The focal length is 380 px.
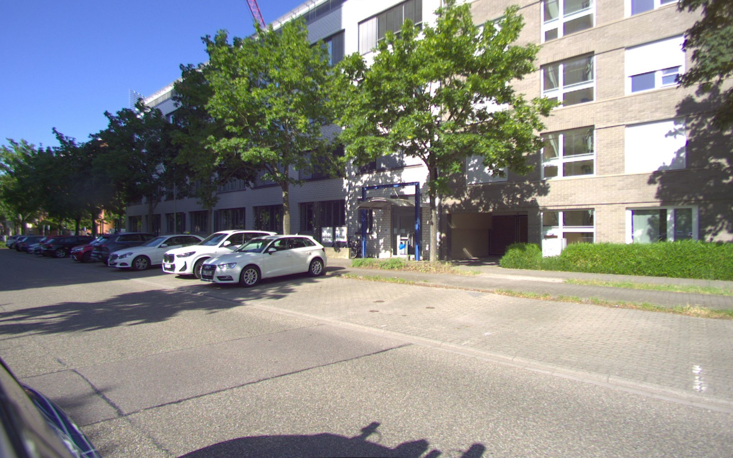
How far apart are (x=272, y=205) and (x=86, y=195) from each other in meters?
19.8

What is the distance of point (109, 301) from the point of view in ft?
28.1

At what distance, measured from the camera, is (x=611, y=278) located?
399 inches

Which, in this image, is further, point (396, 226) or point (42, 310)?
point (396, 226)

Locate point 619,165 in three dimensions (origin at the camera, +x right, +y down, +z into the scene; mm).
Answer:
(9772, -2302, 14371)

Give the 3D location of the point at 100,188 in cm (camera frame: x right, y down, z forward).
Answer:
(-2620, -382, 3841)

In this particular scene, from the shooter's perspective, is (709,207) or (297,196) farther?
(297,196)

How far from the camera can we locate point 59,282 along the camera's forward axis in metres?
12.2

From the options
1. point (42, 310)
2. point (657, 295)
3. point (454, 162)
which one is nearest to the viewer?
point (42, 310)

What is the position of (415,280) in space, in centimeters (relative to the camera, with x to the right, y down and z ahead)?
(154, 147, 1085)

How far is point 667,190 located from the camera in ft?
43.9

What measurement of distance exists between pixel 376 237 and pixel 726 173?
48.6ft

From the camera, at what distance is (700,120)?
42.3 feet

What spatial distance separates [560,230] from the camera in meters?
15.9

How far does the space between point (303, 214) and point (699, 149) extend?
21.3 meters

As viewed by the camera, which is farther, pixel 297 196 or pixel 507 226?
pixel 297 196

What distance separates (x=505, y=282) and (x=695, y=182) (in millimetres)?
8577

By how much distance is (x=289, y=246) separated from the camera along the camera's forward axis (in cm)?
1222

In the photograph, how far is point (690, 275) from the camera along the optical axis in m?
10.7

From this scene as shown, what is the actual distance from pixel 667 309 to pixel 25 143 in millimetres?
64738

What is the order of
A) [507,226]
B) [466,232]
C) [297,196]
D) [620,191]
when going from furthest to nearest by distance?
[297,196] > [507,226] > [466,232] > [620,191]

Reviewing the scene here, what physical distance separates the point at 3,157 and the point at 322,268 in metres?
52.4

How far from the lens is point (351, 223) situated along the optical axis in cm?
2336
